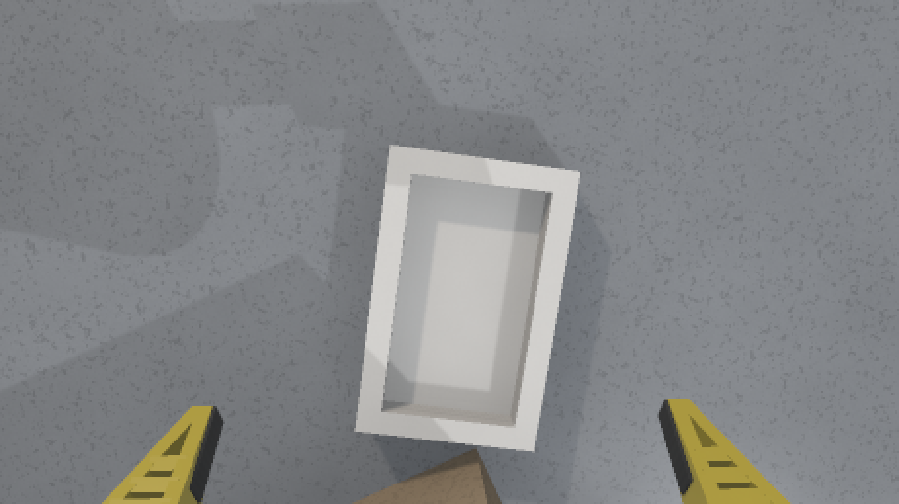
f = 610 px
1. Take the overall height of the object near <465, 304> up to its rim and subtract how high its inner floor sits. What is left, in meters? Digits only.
0.009
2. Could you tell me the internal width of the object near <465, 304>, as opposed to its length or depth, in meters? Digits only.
0.038
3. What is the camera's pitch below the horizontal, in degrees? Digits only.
83
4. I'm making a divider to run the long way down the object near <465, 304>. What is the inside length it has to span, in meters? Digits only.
0.066
